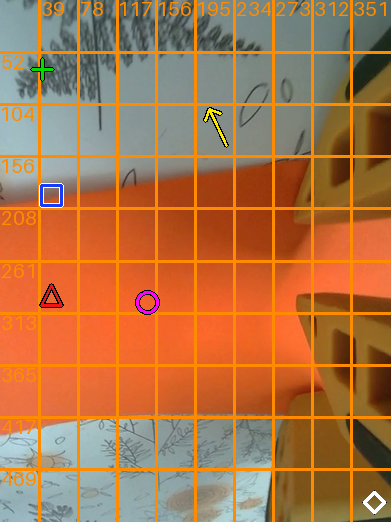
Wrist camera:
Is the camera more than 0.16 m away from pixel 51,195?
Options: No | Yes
No
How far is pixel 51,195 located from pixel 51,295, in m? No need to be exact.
0.03 m
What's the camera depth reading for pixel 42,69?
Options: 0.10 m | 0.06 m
0.06 m
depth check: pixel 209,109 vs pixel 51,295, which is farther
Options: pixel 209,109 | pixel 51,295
pixel 51,295
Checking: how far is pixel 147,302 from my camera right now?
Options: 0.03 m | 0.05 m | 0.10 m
0.10 m
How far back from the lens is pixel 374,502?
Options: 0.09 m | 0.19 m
0.09 m
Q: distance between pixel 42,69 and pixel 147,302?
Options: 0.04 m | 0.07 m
0.07 m
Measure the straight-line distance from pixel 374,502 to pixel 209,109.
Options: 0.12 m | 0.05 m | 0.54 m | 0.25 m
0.12 m
